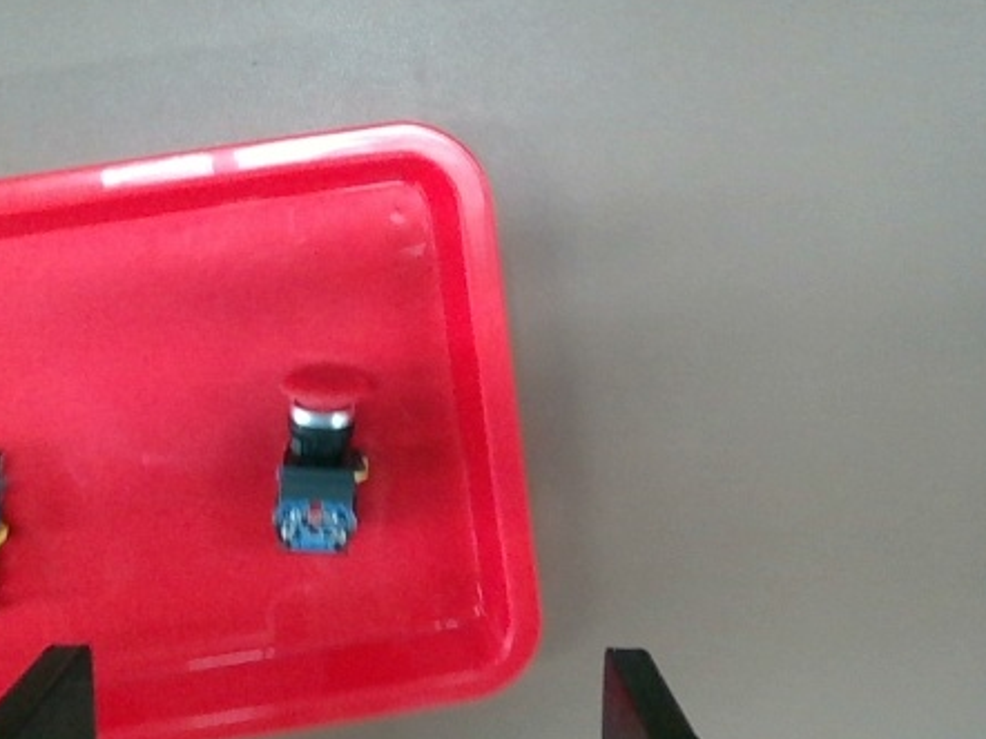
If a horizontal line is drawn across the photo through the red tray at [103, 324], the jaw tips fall below it.
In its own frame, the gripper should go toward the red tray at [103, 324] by 0.124 metres to the left and 0.050 metres up.
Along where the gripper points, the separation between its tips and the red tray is 0.223 metres.
